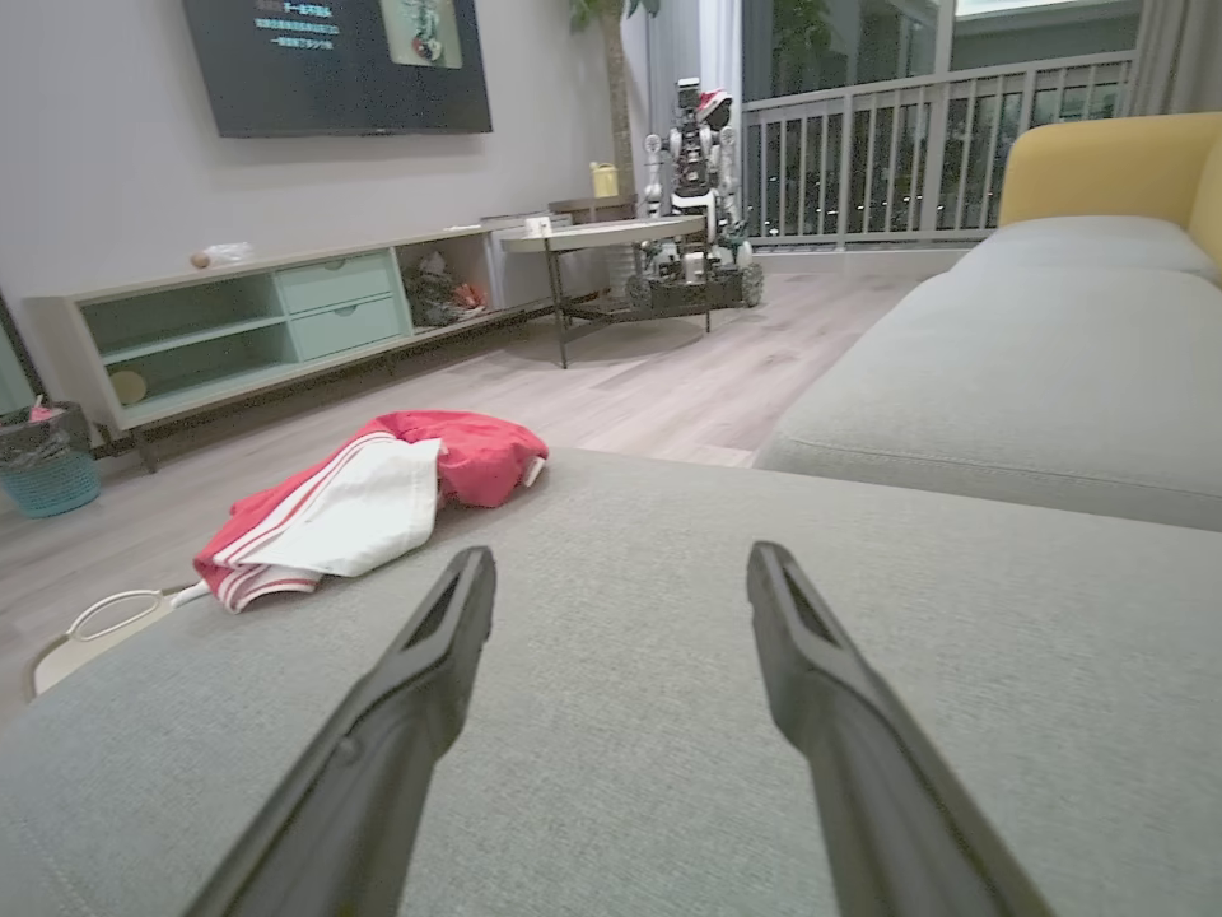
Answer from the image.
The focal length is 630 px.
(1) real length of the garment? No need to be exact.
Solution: 24 cm
